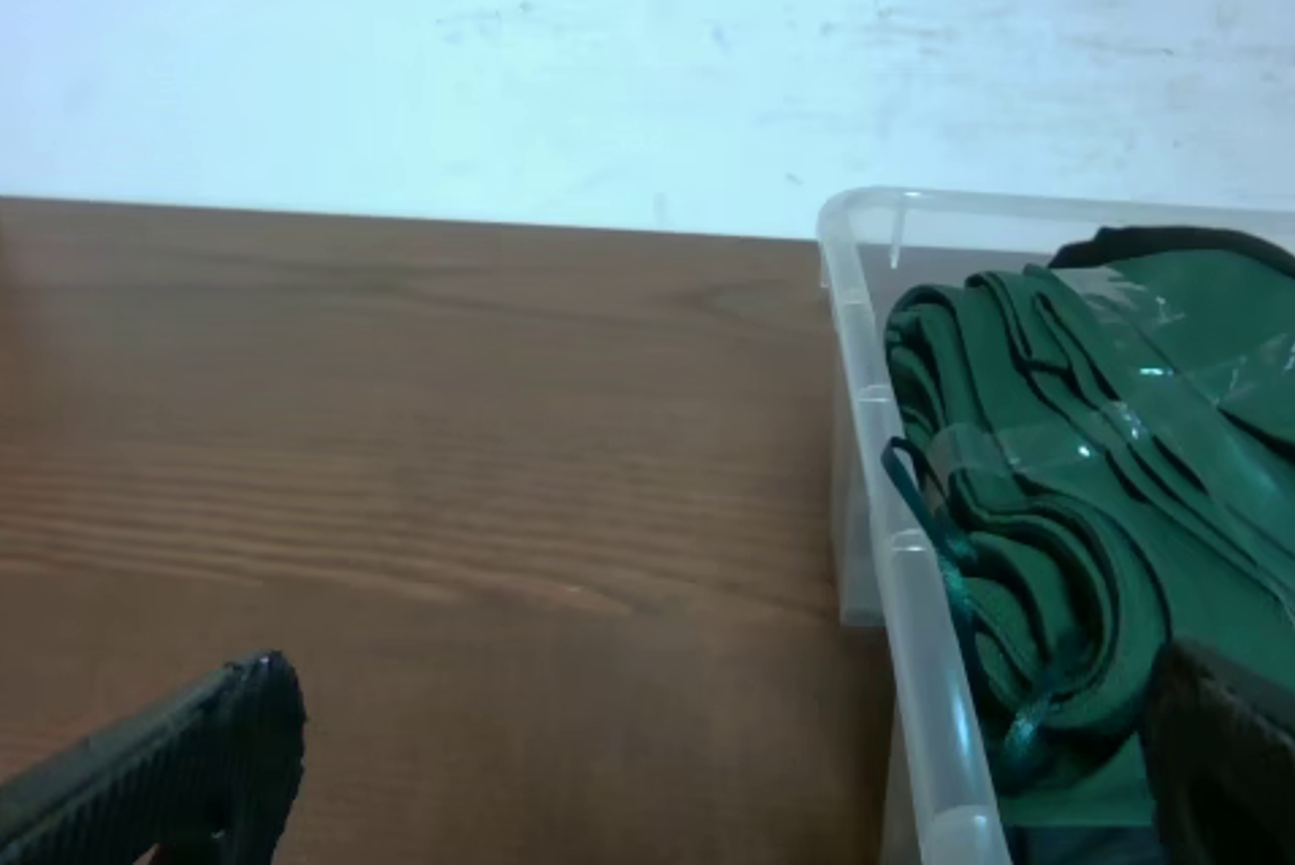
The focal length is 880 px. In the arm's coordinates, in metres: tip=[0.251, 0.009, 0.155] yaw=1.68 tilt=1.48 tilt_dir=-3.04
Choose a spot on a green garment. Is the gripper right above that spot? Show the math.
Green garment: pixel (1228, 481)
Spot straight below the gripper: below the picture
Offset right in the picture: about 0.108 m
Offset up in the picture: about 0.075 m
Picture right, in the arm's axes = (cos(yaw), sin(yaw)) = (cos(1.68), sin(1.68)) = (-0.109, 0.994)
Picture up, in the arm's axes = (-sin(yaw), cos(yaw)) = (-0.994, -0.109)
Move = offset right * picture right + offset up * picture up = 0.108 * (-0.109, 0.994) + 0.075 * (-0.994, -0.109) = (-0.086, 0.099) m
Target = tip + move = (0.251, 0.009) + (-0.086, 0.099) = (0.165, 0.108) m
Length of the move = sqrt((-0.086)^2 + 0.099^2) = 0.131 m
Lined up (within 0.02 m)? 0.131 >= 0.02, so no
